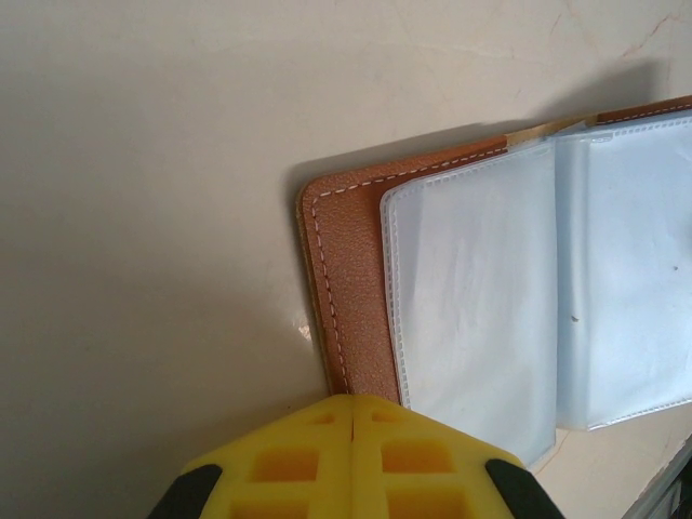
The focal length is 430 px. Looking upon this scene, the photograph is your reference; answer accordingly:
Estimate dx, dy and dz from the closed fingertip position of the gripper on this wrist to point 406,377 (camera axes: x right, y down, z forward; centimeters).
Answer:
(1.2, -0.7, 0.5)

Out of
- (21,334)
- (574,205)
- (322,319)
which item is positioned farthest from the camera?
(574,205)

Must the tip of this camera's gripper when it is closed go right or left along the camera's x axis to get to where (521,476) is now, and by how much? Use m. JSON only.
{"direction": "right", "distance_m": 0.023}

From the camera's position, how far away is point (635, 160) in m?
0.12

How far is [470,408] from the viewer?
0.369ft

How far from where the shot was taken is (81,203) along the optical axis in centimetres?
6.2

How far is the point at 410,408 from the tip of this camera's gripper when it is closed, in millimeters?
16

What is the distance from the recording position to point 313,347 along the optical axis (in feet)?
0.29

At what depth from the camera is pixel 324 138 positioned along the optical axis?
8.2 centimetres

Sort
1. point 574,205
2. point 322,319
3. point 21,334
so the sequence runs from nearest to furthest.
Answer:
point 21,334 → point 322,319 → point 574,205

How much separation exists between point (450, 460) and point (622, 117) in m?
0.12

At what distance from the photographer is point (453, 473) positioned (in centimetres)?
6.2

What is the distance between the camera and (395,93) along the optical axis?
90mm

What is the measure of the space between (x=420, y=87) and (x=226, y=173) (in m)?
0.05

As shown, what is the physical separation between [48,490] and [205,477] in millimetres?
27

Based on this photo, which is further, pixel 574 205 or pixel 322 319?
pixel 574 205

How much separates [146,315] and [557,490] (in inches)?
6.89

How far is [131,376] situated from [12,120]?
0.135 ft

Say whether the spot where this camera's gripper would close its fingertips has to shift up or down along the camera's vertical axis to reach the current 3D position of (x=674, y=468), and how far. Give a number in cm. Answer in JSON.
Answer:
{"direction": "down", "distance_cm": 9.1}

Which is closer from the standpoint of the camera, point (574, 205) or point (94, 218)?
point (94, 218)

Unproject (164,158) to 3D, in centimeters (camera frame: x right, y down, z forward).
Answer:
(-2.9, -1.6, 6.7)

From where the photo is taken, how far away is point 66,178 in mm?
60

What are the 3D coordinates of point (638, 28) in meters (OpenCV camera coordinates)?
(0.098, -0.077, 0.141)

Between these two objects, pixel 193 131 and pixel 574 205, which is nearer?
pixel 193 131

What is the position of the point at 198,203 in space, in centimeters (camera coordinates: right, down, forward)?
(-2.5, -0.9, 7.1)

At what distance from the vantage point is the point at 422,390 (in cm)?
10.2
